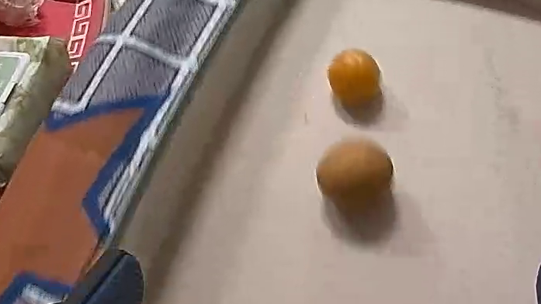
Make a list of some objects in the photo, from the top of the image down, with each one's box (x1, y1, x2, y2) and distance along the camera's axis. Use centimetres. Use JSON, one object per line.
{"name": "small orange fruit", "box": [328, 49, 380, 108], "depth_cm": 19.4}
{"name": "brown round fruit", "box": [316, 138, 394, 206], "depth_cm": 16.3}

